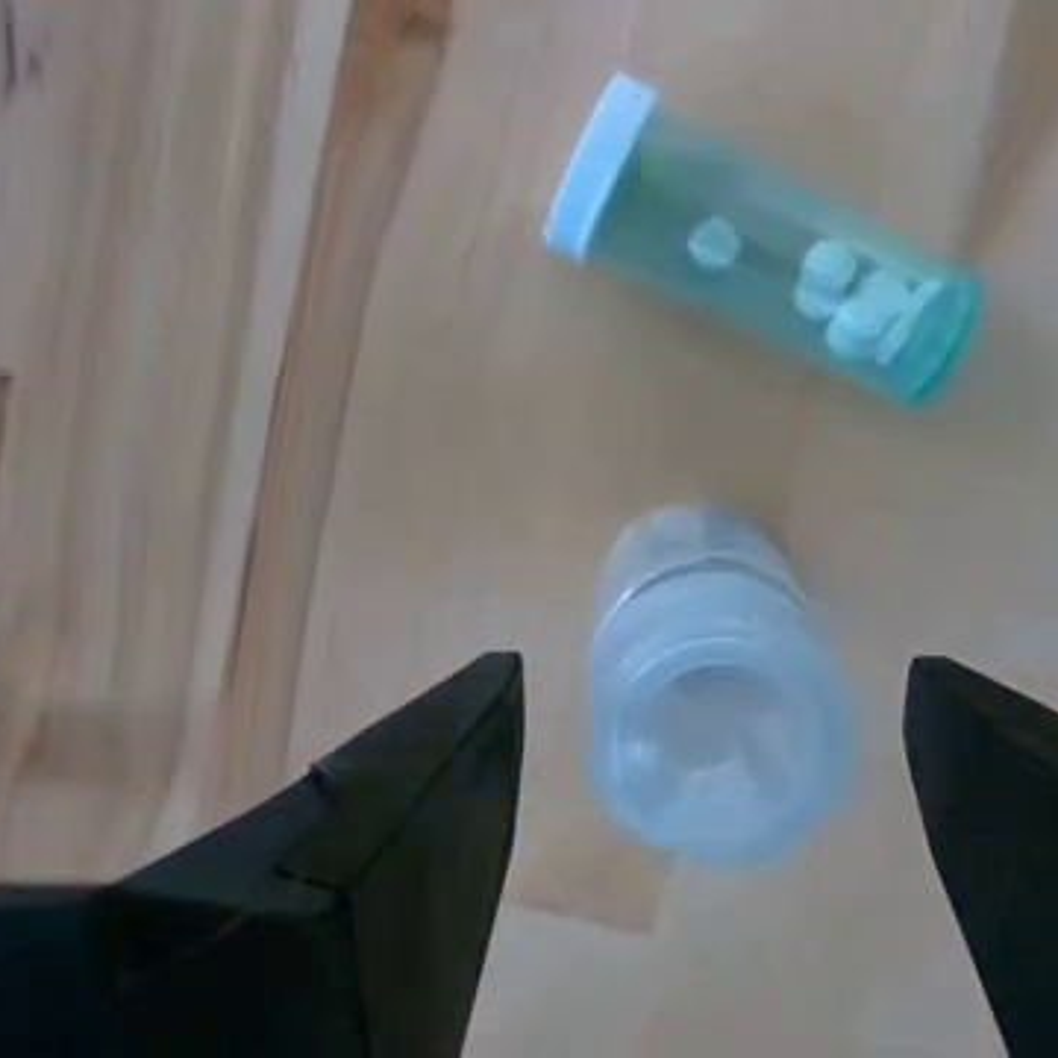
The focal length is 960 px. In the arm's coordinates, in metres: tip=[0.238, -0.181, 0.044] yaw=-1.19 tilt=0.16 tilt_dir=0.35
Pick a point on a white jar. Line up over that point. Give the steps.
White jar: pixel (721, 747)
Spot straight below the gripper: (733, 697)
Error right in the picture ≈ -0.002 m
Error up in the picture ≈ -0.007 m
Picture right, in the arm's axes = (cos(yaw), sin(yaw)) = (cos(-1.19), sin(-1.19)) = (0.372, -0.928)
Picture up, in the arm's axes = (-sin(yaw), cos(yaw)) = (0.928, 0.372)
Move = error right × picture right + error up × picture up = -0.002 × (0.372, -0.928) + (-0.007) × (0.928, 0.372) = (-0.007, -0.001) m
Goal = tip + move = (0.238, -0.181) + (-0.007, -0.001) = (0.231, -0.182) m
Length of the move = √((-0.007)² + (-0.001)²) = 0.007 m
Lined up before the move (within 0.02 m)? 0.007 < 0.02, so yes
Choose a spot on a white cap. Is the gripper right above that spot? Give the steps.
White cap: pixel (624, 107)
Spot straight below the gripper: (733, 697)
Error right in the picture ≈ -0.013 m
Error up in the picture ≈ 0.073 m
Picture right, in the arm's axes = (cos(yaw), sin(yaw)) = (cos(-1.19), sin(-1.19)) = (0.372, -0.928)
Picture up, in the arm's axes = (-sin(yaw), cos(yaw)) = (0.928, 0.372)
Move = error right × picture right + error up × picture up = -0.013 × (0.372, -0.928) + 0.073 × (0.928, 0.372) = (0.063, 0.039) m
Goal = tip + move = (0.238, -0.181) + (0.063, 0.039) = (0.301, -0.142) m
Length of the move = √(0.063² + 0.039²) = 0.074 m
Lined up (within 0.02 m)? 0.074 ≥ 0.02, so no
